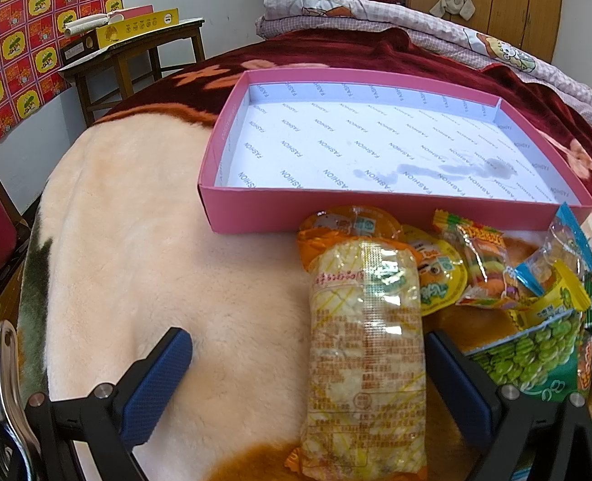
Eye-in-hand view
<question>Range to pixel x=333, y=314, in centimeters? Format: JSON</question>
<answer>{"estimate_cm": 9.0}</answer>
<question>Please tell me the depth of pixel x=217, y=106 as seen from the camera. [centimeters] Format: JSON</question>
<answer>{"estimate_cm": 24.7}</answer>
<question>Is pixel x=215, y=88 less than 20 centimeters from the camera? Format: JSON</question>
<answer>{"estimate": false}</answer>
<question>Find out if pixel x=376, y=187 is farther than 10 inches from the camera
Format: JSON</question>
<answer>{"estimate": false}</answer>
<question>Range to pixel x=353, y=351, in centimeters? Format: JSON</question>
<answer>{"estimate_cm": 8.2}</answer>
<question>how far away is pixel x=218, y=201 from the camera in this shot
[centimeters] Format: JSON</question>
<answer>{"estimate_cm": 12.6}</answer>
